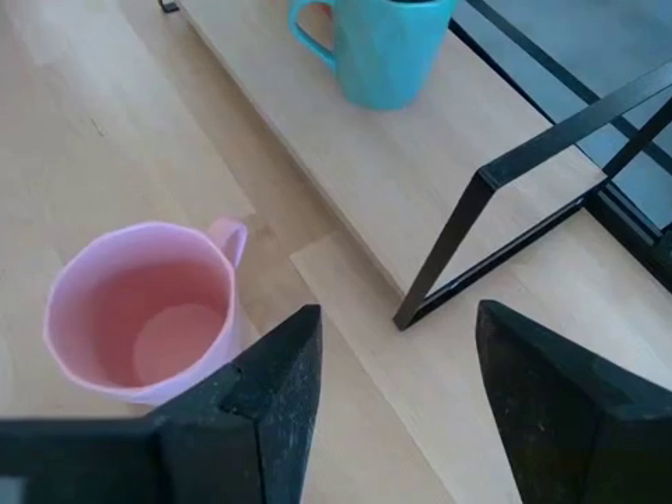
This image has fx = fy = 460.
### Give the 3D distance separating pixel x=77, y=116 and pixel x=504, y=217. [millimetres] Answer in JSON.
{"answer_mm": 361}

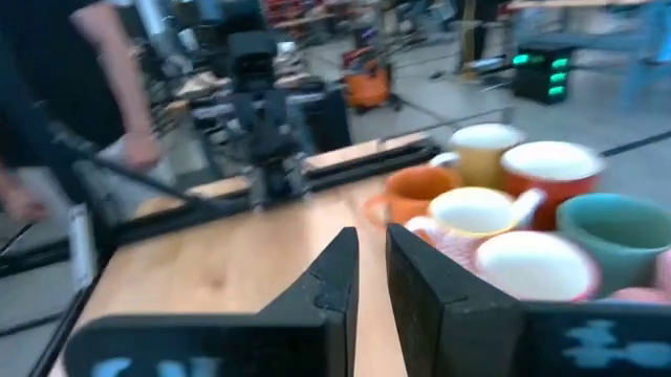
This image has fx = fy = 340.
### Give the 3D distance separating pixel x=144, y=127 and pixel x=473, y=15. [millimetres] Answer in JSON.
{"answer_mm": 4151}

